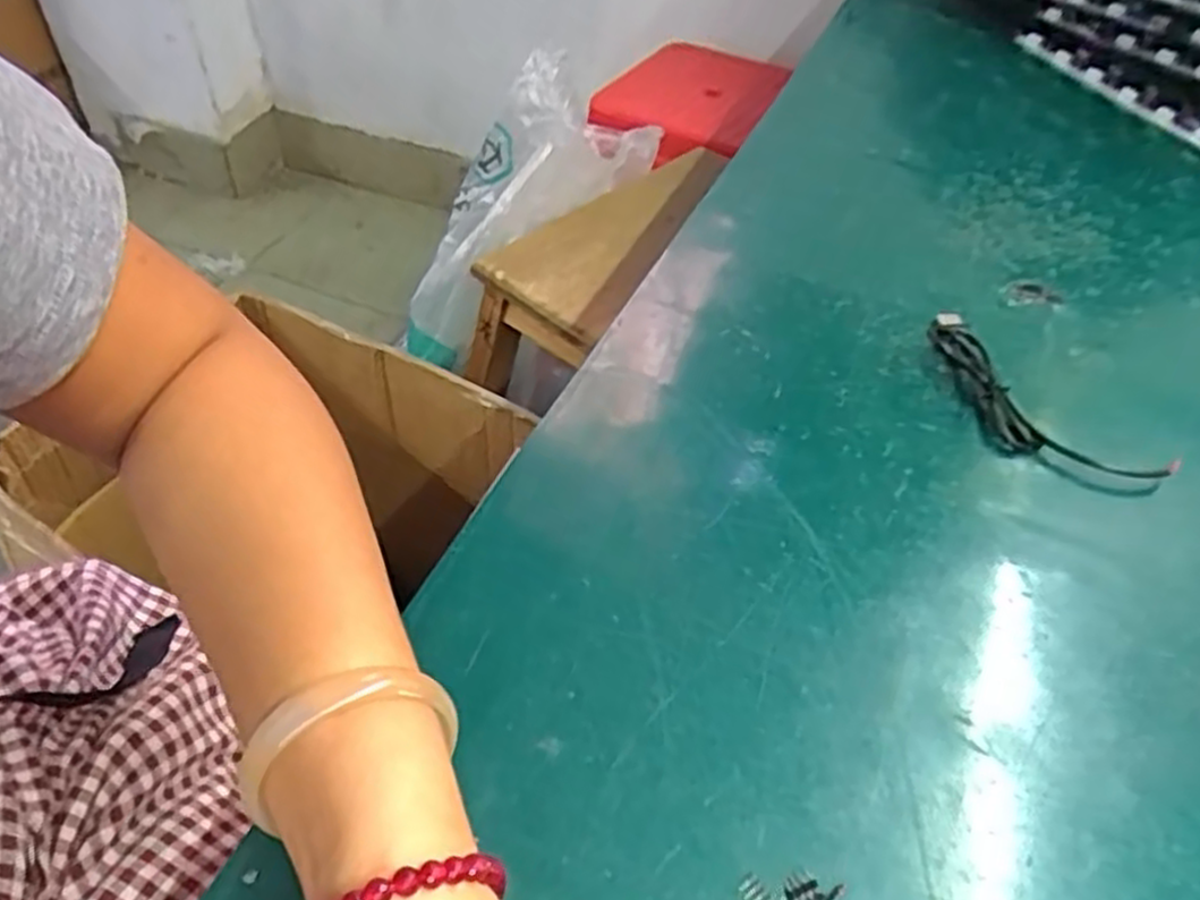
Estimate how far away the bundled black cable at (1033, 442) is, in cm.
41.2
